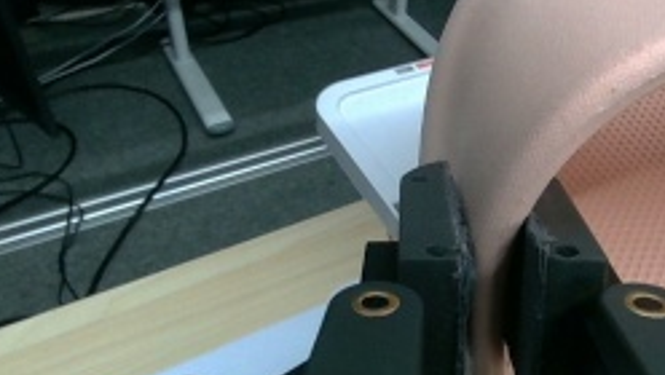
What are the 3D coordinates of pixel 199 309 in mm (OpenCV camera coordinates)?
(-89, 84, 424)

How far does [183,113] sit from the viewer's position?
1659 mm

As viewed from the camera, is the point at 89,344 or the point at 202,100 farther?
the point at 202,100

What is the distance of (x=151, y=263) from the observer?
51.08 inches

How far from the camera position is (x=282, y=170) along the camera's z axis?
1493 millimetres

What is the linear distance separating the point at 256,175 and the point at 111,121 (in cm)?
44.5

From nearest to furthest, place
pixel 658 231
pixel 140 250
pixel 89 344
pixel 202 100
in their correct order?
pixel 658 231 → pixel 89 344 → pixel 140 250 → pixel 202 100

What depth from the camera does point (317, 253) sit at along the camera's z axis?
45.7 centimetres

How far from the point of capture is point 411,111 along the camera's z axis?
10.50 inches

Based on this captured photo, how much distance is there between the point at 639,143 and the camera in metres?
0.168

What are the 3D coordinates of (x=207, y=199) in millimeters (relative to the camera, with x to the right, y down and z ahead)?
(-284, 27, 1427)

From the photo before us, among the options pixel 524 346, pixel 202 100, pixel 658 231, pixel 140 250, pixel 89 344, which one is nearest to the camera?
pixel 524 346

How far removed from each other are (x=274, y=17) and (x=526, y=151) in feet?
6.767

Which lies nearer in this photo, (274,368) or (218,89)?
(274,368)

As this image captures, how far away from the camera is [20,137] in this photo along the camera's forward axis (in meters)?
1.587

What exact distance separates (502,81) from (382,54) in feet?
6.064

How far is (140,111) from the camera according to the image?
1666mm

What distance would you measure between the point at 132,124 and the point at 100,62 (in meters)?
0.329

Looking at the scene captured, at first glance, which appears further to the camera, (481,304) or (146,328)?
(146,328)

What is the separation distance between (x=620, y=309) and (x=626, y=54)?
0.108 ft

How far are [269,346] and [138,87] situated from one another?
4.958 ft

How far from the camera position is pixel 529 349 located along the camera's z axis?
7.6 cm

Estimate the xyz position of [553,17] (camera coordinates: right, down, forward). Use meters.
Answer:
(0.035, -0.027, 0.086)
